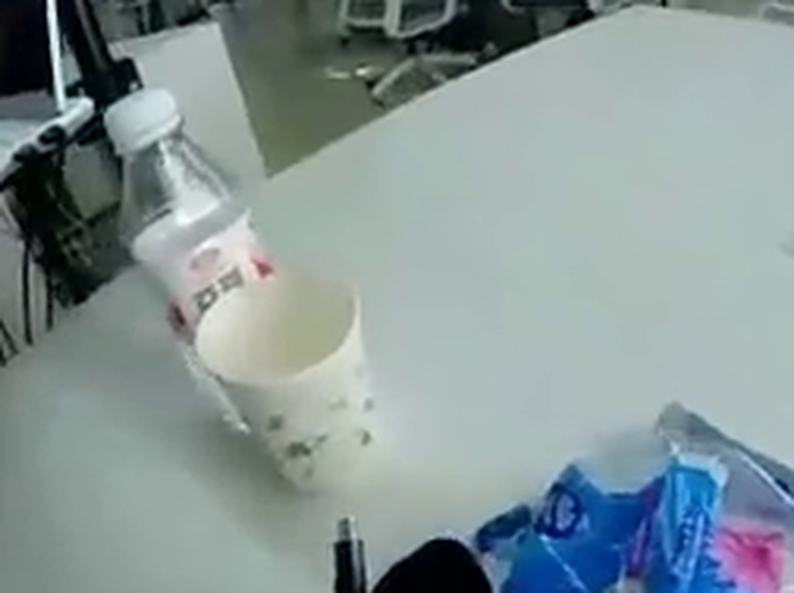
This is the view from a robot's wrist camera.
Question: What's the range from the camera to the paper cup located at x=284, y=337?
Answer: 28.1 cm

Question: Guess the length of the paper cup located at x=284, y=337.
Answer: 9.2 cm

